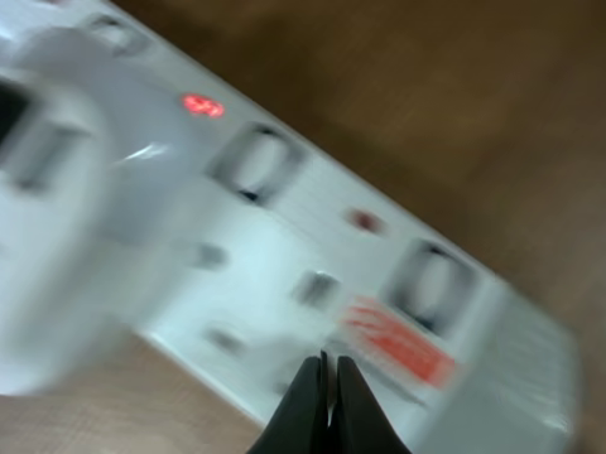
What depth does the camera see pixel (51,136) at? Round it. Answer: 3 in
From the viewpoint of this shot, is pixel (215,209) under 2 in away? Answer: No
Which of pixel (294,341) and pixel (190,38) is at the front, depth-wise? Answer: Pixel (294,341)
I'd like to know which is nearer the camera: pixel (452,378) or pixel (322,122). Answer: Pixel (452,378)
Distance from pixel (322,122) to pixel (190,38)? Round it. Answer: 2 in
Is the gap between the camera and pixel (314,54) smaller than 4 in? Answer: No
I'd like to know the distance between pixel (314,54) and pixel (452,378). Round it. Answer: 4 in
